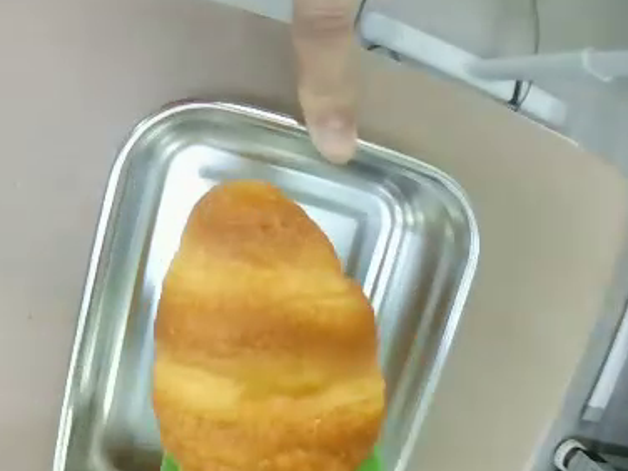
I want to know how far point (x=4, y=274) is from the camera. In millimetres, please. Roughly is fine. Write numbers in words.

Two hundred twenty-six millimetres.

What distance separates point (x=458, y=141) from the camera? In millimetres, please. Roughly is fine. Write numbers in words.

Two hundred fifty-eight millimetres.

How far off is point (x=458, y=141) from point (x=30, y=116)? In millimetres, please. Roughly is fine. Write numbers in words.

One hundred seventy-nine millimetres.

